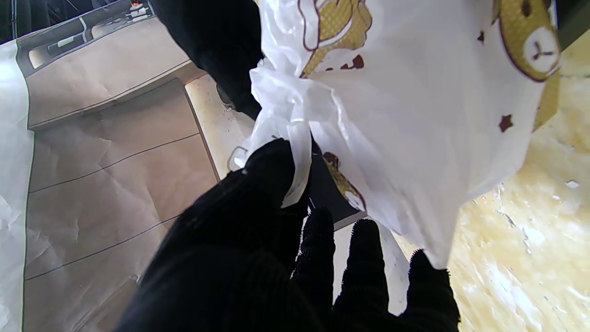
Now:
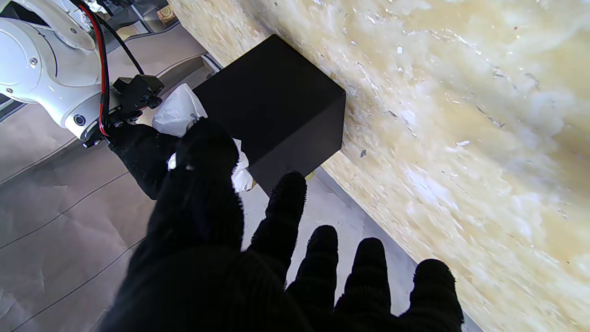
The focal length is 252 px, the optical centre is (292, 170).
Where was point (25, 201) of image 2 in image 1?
[70, 146]
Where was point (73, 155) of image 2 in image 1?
[122, 110]
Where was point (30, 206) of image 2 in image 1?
[74, 152]
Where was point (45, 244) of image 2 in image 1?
[84, 195]
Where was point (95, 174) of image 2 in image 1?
[139, 136]
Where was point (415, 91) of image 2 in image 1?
[563, 224]
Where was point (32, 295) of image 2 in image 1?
[66, 243]
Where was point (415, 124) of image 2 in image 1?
[536, 244]
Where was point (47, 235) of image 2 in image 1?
[87, 187]
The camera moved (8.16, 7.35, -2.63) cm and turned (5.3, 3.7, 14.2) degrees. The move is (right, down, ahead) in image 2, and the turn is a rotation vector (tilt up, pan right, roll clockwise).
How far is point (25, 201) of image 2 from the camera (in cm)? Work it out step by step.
Same point in image 1: (70, 146)
Lens distortion: small
Corrected for the turn = (70, 146) rotated by (-5.3, -3.7, -14.2) degrees = (42, 229)
Disparity in y = 229 - 201 = 28 px
Pixels from centre = 229 - 170 = 59 px
Depth = (focal length * move down - pixels from centre * move ahead) / disparity = (252 * 7.35 - 59 * (-2.63)) / 28 = (1852.2 - (-155.17)) / 28 = 2007.37 / 28 = 71.7 cm
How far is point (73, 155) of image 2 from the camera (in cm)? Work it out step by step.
Same point in image 1: (122, 110)
Lens distortion: small
Corrected for the turn = (122, 110) rotated by (-5.3, -3.7, -14.2) degrees = (92, 179)
Disparity in y = 179 - 155 = 24 px
Pixels from centre = 179 - 170 = 9 px
Depth = (focal length * move down - pixels from centre * move ahead) / disparity = (252 * 7.35 - 9 * (-2.63)) / 24 = (1852.2 - (-23.67)) / 24 = 1875.87 / 24 = 78.2 cm
